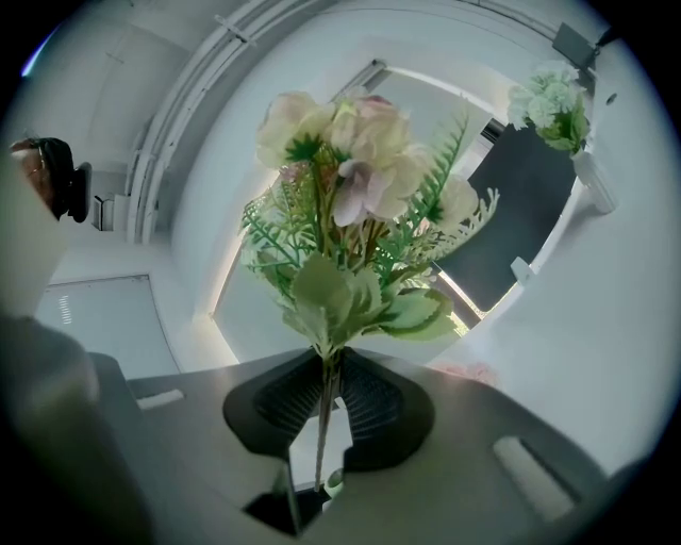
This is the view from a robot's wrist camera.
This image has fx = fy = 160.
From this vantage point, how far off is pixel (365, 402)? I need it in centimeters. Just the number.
6.9

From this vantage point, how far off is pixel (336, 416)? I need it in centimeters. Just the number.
44.3

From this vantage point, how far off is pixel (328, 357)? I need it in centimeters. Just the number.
9.3

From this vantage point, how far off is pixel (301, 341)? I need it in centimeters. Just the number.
71.5

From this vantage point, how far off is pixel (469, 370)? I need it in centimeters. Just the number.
22.5

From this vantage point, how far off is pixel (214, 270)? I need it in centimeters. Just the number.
89.2

